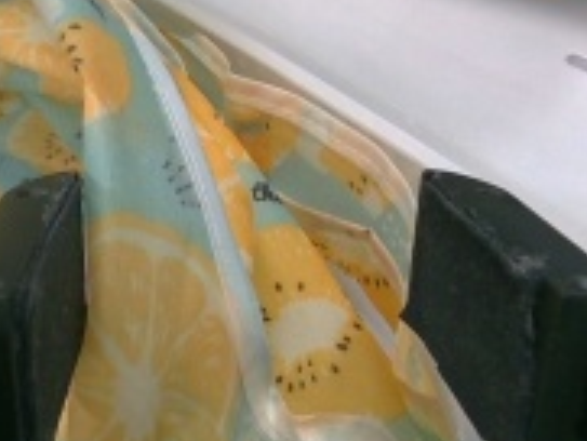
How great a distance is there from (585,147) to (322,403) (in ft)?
0.36

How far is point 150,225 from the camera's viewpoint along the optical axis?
0.345 feet

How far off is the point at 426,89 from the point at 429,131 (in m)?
0.01

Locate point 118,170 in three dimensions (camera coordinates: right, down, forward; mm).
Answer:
(-26, -7, 101)

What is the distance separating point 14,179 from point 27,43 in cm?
9.0

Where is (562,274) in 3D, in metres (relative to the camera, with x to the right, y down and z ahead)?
(0.028, 0.006, 0.078)

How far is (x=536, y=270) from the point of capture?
7.9cm

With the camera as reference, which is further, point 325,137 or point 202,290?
point 325,137

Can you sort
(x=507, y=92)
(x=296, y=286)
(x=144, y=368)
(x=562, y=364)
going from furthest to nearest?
1. (x=507, y=92)
2. (x=296, y=286)
3. (x=144, y=368)
4. (x=562, y=364)

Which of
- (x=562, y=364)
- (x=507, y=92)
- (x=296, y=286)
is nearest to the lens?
(x=562, y=364)

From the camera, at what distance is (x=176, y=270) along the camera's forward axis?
110 millimetres

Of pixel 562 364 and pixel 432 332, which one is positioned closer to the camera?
pixel 562 364

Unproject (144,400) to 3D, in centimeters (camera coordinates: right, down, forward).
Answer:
(-2.2, 2.6, 10.2)

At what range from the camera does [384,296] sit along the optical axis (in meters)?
0.16

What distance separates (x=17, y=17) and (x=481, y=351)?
12.0 centimetres

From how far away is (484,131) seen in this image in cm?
20.3

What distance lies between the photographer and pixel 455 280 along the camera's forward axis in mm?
94

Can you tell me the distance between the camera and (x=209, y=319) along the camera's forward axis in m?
0.11

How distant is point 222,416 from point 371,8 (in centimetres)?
16.1

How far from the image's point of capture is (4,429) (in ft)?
0.22

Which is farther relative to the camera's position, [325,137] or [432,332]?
[325,137]

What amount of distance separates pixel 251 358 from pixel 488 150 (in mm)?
110

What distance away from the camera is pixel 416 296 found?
0.349 ft
